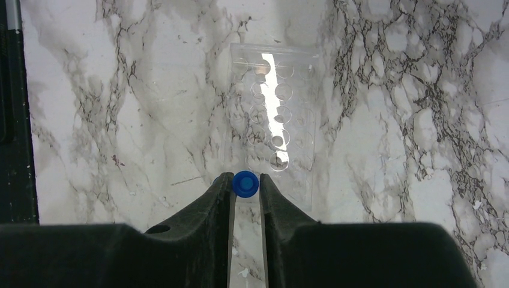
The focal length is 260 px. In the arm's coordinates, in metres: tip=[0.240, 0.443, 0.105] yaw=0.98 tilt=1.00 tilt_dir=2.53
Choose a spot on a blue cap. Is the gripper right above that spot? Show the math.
Blue cap: at (244, 183)
Where the gripper would land: (246, 178)
Error right in the picture ≈ -0.001 m
Error up in the picture ≈ -0.003 m
Picture right, in the arm's axes = (cos(yaw), sin(yaw)) = (cos(0.98), sin(0.98)) = (0.557, 0.830)
Picture up, in the arm's axes = (-sin(yaw), cos(yaw)) = (-0.830, 0.557)
Move = error right * picture right + error up * picture up = -0.001 * (0.557, 0.830) + (-0.003) * (-0.830, 0.557) = (0.002, -0.003) m
New position = tip + move = (0.240, 0.443) + (0.002, -0.003) = (0.242, 0.440) m
Length of the move = sqrt(0.002^2 + (-0.003)^2) = 0.004 m
Lined up (within 0.02 m)? 0.004 < 0.02, so yes
